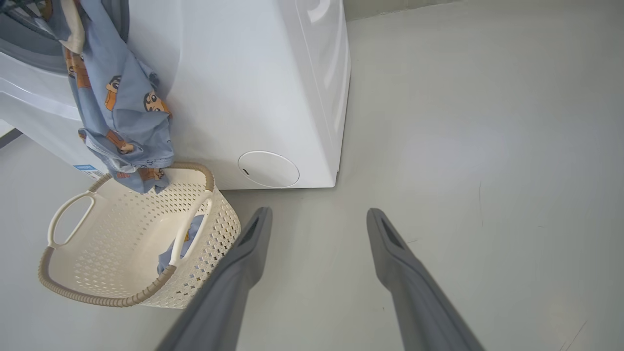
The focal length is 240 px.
Does point [410, 149] appear closer to the camera than point [79, 103] in this picture?
(a) Yes (b) No
b

Does point [347, 170] appear closer to the camera than point [233, 70] in this picture?
(a) No (b) Yes
a

Does point [304, 295] appear closer to the camera than point [413, 171] in this picture?
(a) No (b) Yes
b

